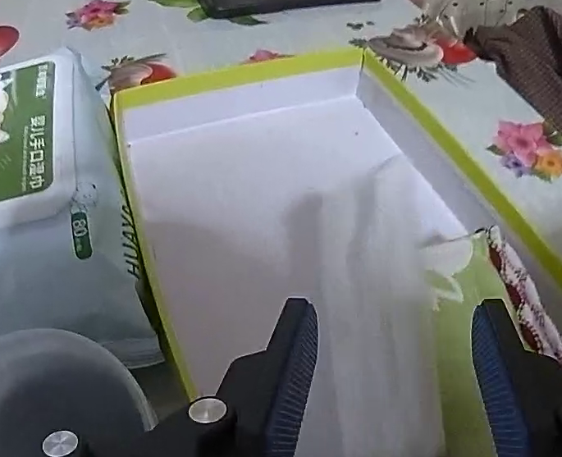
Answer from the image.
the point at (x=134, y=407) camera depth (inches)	5
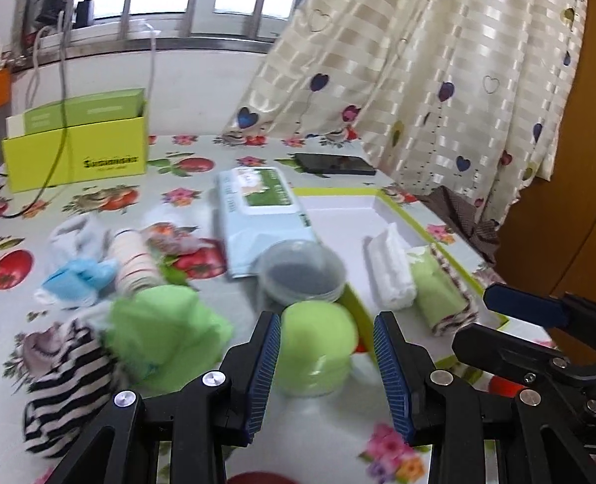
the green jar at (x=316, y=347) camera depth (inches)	7
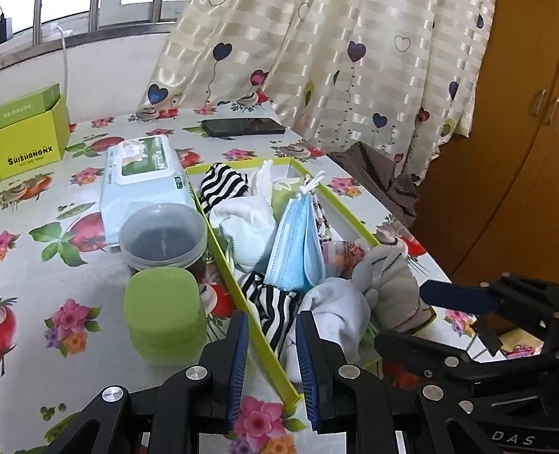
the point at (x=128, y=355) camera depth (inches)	7
